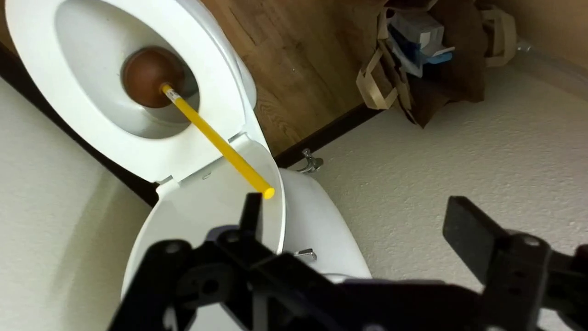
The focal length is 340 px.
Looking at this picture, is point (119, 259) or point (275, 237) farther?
point (119, 259)

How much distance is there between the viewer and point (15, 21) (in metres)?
0.592

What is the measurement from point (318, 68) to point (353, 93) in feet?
0.489

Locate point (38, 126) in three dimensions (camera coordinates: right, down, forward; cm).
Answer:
(-75.1, -12.0, 99.5)

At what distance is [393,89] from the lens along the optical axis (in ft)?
2.402

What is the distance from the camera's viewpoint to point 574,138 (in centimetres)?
60.9

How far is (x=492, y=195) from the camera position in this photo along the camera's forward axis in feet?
2.064

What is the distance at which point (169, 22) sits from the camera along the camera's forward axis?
1.914 feet

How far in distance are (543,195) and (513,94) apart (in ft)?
0.992

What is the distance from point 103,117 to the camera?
0.698m

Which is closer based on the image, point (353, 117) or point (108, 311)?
point (108, 311)

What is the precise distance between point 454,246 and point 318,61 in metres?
0.952

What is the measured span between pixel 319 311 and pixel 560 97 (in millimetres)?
838

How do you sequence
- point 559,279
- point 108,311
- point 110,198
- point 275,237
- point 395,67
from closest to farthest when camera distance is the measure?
point 559,279 < point 275,237 < point 395,67 < point 108,311 < point 110,198

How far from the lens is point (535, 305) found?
7.9cm

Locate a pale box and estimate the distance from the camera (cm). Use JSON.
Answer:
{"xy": [417, 31], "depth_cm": 81.4}

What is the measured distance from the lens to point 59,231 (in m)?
0.888

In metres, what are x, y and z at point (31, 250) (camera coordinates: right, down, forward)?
(-0.623, 0.198, 0.804)
